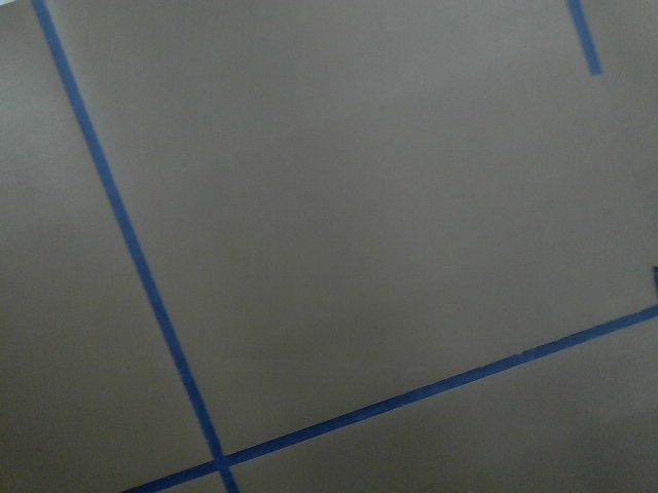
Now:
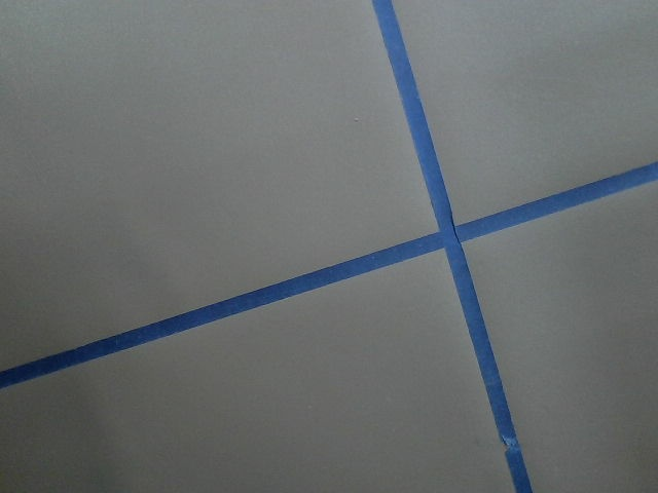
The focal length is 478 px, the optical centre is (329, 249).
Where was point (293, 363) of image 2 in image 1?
out of view
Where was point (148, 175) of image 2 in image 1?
[6, 427]
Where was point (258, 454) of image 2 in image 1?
out of view
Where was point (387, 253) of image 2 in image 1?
[176, 476]
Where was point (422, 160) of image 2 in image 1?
[197, 414]
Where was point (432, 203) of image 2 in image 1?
[205, 442]
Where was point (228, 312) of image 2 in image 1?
out of view
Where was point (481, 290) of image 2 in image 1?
out of view
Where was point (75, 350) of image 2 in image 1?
out of view
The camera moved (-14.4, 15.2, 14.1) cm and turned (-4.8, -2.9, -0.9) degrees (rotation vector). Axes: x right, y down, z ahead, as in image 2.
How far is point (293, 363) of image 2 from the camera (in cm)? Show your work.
Same point in image 1: out of view, so can't triangulate
Depth ≈ 28.8 cm
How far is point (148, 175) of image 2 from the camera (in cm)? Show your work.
Same point in image 1: (6, 427)
Lens distortion: small
With the camera's turn undone = (6, 427) rotated by (4.8, 2.9, 0.9) degrees = (46, 373)
Shift in y = 373 − 175 = 198 px
Pixels from centre = 373 − 249 = 124 px
Depth = (focal length × move down − pixels from centre × move ahead) / shift = (478 × 15.2 − 124 × 14.1) / 198 = (7265.6 − 1748.4) / 198 = 5517.2 / 198 = 27.9 cm
